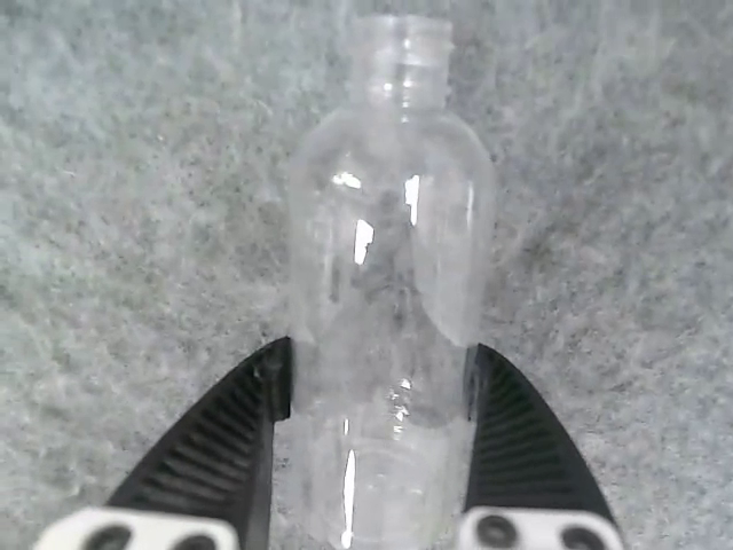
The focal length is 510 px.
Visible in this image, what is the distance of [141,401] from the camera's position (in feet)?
0.46

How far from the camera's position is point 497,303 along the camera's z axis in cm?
12.9

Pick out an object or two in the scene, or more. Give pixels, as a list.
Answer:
- clear open-necked bottle (389, 265)

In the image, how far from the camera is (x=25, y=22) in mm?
107

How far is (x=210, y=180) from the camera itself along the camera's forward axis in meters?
0.12

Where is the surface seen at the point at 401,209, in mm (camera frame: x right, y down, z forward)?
(5, -15, 113)

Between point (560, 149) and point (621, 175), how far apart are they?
0.052ft

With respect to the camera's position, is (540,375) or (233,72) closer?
(233,72)

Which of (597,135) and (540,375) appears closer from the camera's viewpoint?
(597,135)

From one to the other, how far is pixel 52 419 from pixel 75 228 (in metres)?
0.06

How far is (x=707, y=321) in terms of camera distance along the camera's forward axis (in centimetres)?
13.3

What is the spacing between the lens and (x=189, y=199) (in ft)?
0.40

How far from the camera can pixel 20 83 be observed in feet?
0.37

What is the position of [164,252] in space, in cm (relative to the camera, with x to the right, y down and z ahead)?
(-5.2, -0.6, 12.6)

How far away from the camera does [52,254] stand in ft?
0.41

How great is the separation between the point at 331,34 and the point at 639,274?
0.301 feet
